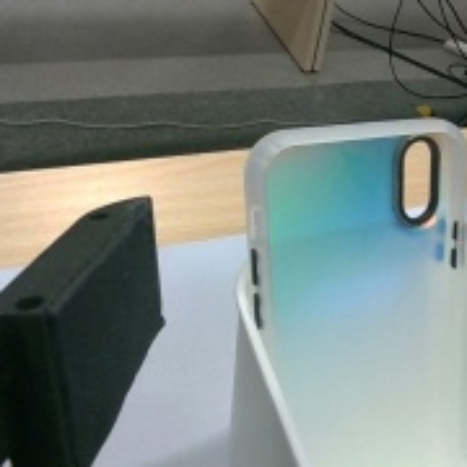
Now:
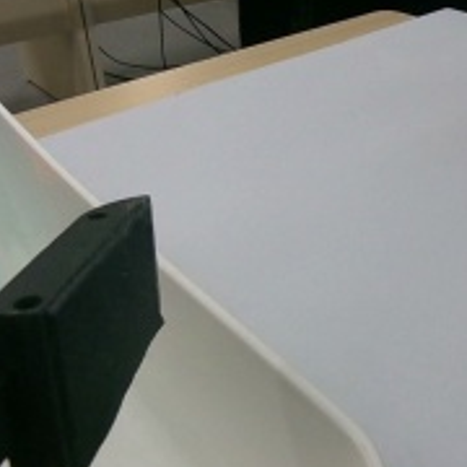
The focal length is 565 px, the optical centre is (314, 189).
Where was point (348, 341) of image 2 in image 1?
out of view
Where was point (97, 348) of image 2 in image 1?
on the gripper
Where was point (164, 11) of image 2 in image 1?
out of view
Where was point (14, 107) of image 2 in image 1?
[234, 26]
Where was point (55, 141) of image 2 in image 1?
hidden
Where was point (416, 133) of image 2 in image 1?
out of view
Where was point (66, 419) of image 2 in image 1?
on the gripper
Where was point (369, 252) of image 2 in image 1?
out of view
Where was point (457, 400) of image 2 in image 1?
out of view
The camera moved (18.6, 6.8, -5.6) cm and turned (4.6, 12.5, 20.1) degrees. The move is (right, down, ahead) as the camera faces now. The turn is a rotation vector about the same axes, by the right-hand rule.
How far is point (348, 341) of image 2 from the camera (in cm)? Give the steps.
Same point in image 1: out of view, so can't triangulate
Estimated depth ~ 25.8 cm
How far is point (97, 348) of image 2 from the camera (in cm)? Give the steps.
Same point in image 1: it moves with the camera, so can't triangulate
Estimated depth ~ 7.6 cm
